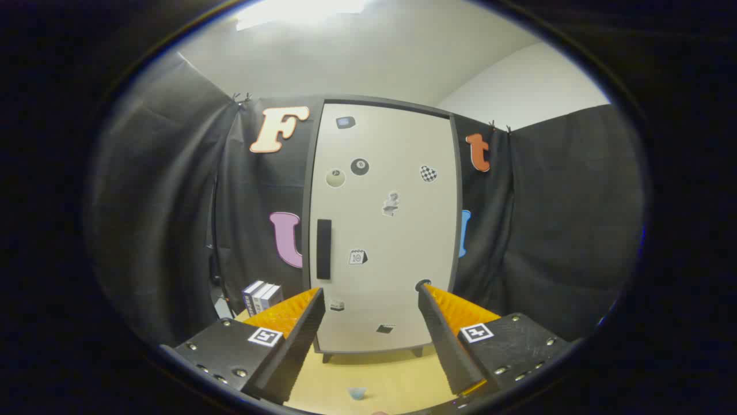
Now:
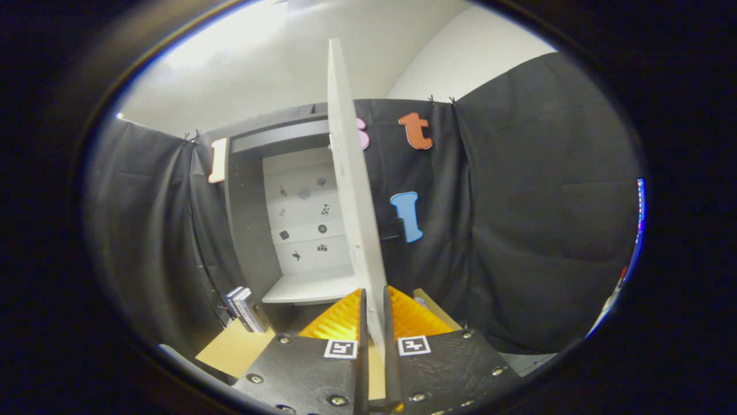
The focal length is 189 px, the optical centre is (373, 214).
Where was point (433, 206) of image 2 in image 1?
[480, 227]
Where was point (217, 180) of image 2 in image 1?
[263, 150]
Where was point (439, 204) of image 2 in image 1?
[484, 226]
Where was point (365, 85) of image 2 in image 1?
[417, 95]
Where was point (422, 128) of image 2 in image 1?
[484, 150]
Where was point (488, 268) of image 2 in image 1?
[511, 292]
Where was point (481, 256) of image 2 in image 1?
[506, 280]
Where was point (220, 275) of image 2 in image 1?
[232, 261]
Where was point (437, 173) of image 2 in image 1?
[488, 196]
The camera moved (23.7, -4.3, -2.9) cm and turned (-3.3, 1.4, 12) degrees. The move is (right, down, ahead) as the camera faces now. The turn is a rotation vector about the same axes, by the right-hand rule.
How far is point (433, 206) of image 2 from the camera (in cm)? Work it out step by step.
In image 1: (480, 227)
Lens distortion: too large to triangulate
Estimated depth ≈ 96.0 cm
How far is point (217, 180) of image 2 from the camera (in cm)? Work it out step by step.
In image 1: (263, 150)
Lens distortion: too large to triangulate
Estimated depth ≈ 73.8 cm
